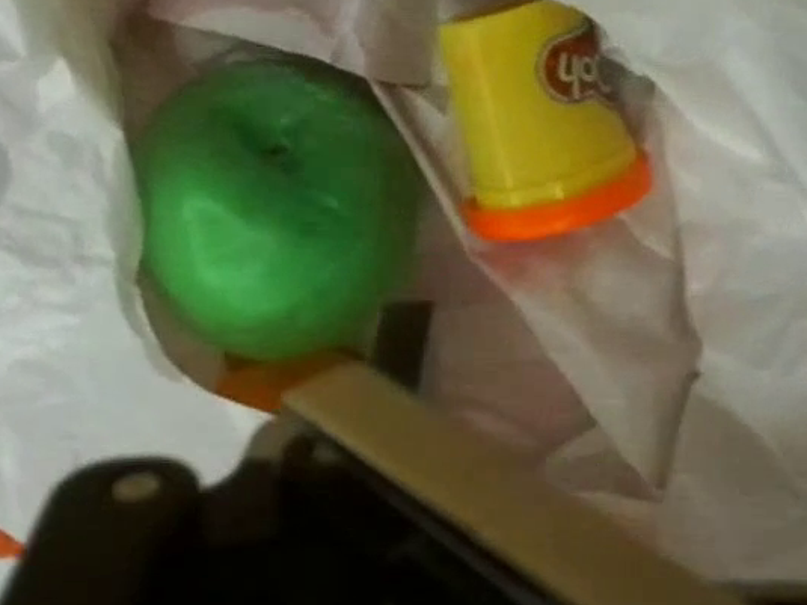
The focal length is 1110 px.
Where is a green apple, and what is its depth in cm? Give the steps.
Location: (273, 204)
Opposite edges: (269, 49), (294, 368)
Span in pixels = sqrt((294 - 269)^2 + (368 - 49)^2) = 320 px
Physical span: about 8.7 cm
Distance = focal length * physical span / span in pixels = 1110 * 8.7 / 320 = 30.2 cm
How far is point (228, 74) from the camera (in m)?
0.299
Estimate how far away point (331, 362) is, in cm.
29.5
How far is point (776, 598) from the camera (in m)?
0.095
